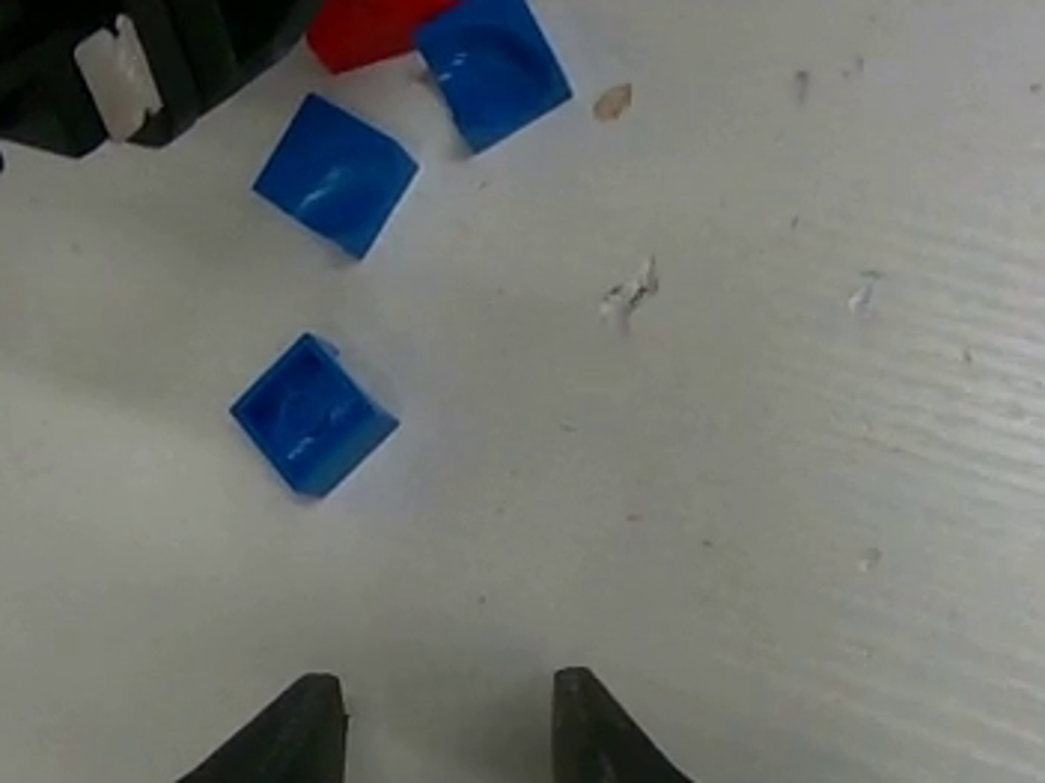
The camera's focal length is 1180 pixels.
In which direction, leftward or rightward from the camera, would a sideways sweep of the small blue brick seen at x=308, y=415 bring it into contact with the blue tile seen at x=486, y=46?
Rightward
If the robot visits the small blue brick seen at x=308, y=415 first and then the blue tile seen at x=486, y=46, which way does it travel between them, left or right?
Right
